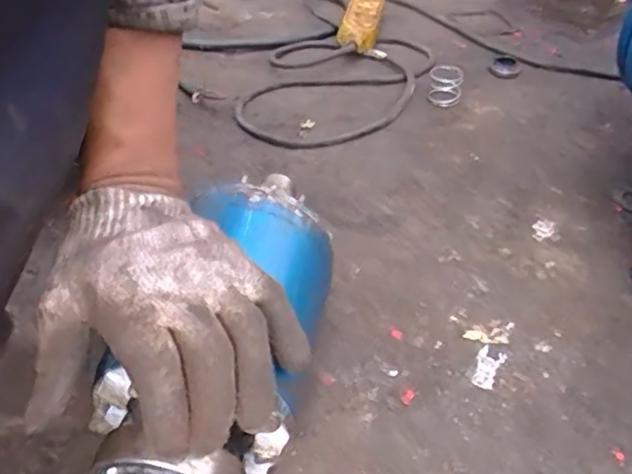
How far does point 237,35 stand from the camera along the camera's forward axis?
98.8cm

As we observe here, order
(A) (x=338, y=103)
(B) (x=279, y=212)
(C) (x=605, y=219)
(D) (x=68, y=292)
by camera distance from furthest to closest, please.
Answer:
(A) (x=338, y=103), (C) (x=605, y=219), (B) (x=279, y=212), (D) (x=68, y=292)

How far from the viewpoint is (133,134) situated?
37.6cm

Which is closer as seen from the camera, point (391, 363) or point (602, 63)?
point (391, 363)

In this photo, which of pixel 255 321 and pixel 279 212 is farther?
pixel 279 212

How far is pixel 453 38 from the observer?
0.95 m

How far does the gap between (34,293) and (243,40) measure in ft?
1.94

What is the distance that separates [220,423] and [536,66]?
734 millimetres

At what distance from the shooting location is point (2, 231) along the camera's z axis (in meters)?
0.32

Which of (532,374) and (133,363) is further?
(532,374)

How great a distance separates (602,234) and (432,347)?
0.768 feet

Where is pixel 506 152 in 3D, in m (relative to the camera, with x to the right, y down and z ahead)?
(0.229, -0.101, 0.709)

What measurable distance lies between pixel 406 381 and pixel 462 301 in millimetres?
100

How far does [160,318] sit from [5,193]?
0.327 ft

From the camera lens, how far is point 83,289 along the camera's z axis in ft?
1.10

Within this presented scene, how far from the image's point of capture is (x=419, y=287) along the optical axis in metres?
0.55

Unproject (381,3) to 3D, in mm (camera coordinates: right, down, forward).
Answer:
(110, -392, 988)

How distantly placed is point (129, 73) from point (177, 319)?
0.513ft

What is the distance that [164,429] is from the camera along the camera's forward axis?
1.026 ft

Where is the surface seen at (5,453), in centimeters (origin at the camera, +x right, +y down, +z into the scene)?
(-22.4, 15.6, 45.0)

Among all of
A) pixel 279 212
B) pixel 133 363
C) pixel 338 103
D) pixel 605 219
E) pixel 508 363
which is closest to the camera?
pixel 133 363

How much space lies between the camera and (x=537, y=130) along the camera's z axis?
741mm

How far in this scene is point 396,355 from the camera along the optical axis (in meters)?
0.50
